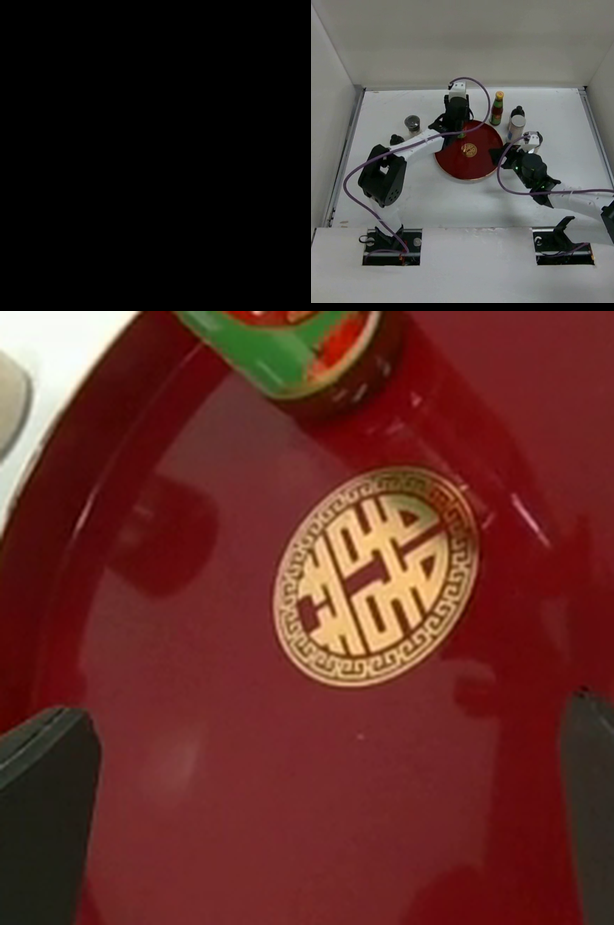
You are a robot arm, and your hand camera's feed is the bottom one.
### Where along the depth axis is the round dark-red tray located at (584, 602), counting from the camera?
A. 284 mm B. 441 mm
A

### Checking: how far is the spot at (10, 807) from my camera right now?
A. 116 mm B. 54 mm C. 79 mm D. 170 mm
A

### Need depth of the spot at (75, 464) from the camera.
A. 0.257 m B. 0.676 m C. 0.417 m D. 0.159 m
C

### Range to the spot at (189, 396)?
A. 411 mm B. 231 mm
A

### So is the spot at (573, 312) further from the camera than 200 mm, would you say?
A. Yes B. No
A

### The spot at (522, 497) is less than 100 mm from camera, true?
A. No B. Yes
A

